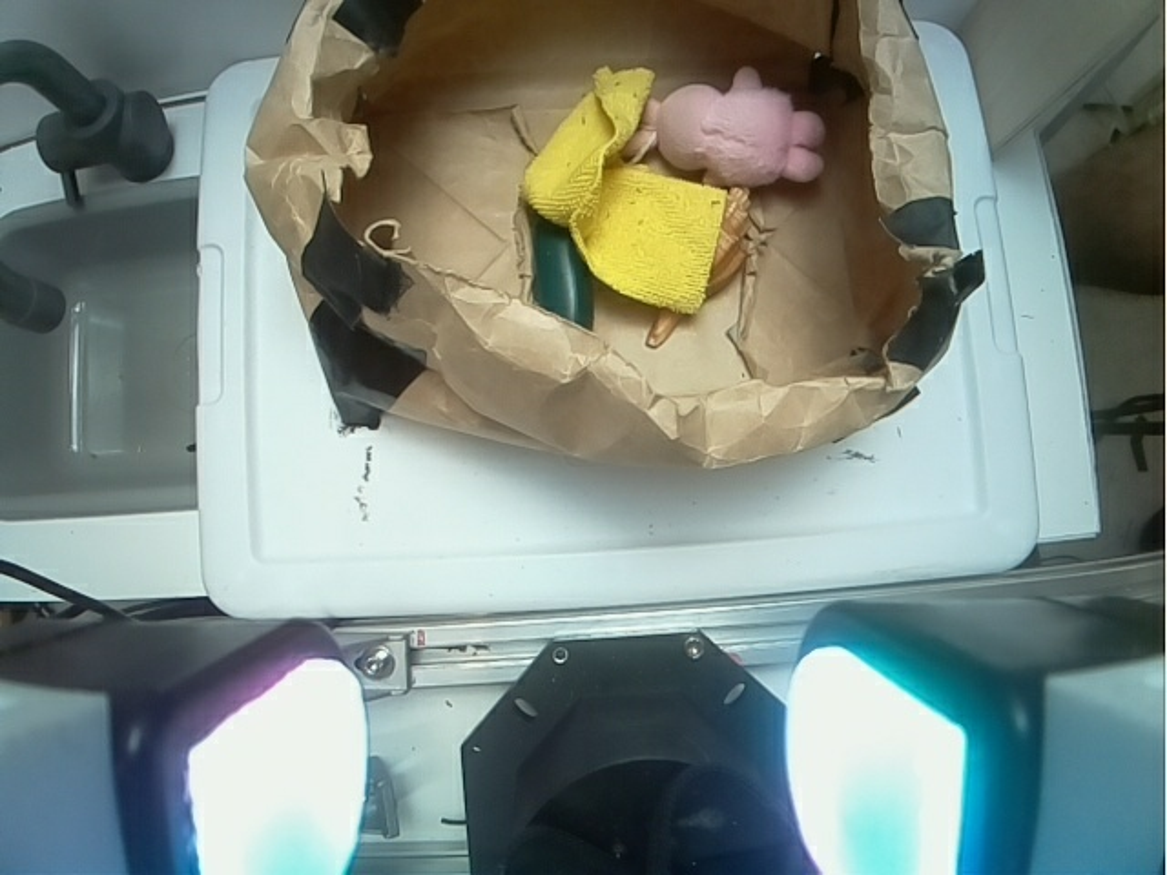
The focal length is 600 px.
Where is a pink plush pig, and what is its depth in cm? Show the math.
Location: (732, 130)
Opposite edges: (728, 185), (736, 73)
Span in pixels = √((736 - 728)² + (185 - 73)²) = 112 px
Real span ≈ 5.0 cm
Depth = focal length × real span / span in pixels = 600 × 5.0 / 112 = 26.8 cm
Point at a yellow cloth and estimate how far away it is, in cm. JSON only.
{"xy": [622, 205], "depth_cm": 26.5}
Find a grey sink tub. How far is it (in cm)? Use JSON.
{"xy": [103, 365], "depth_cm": 30.1}
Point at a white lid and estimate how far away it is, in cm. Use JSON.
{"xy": [602, 522], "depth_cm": 27.4}
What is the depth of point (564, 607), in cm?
27.3
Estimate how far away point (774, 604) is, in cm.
27.2
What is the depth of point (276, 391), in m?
0.281
